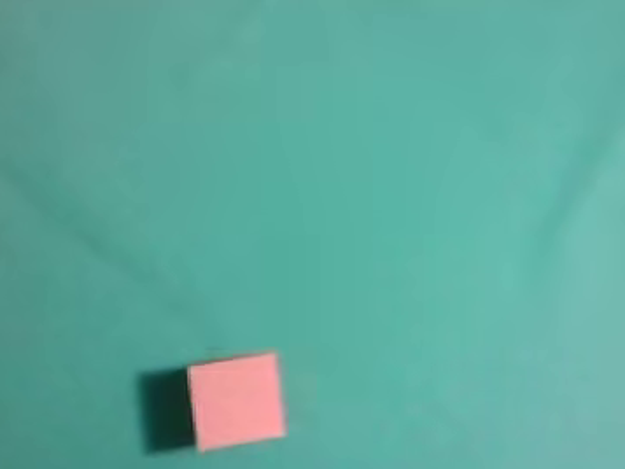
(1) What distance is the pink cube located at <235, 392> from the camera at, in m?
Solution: 0.314m
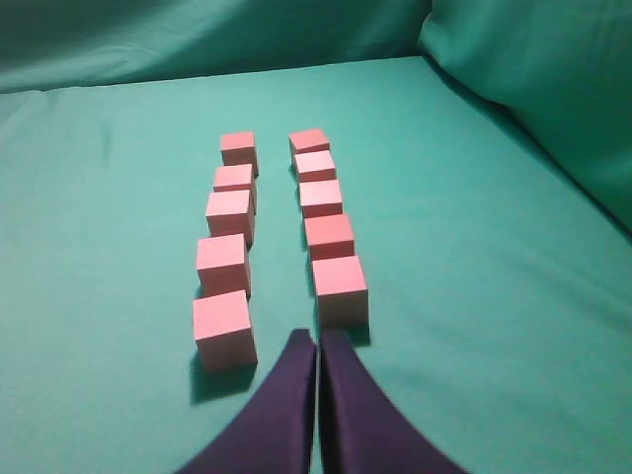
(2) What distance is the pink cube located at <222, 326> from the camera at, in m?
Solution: 0.254m
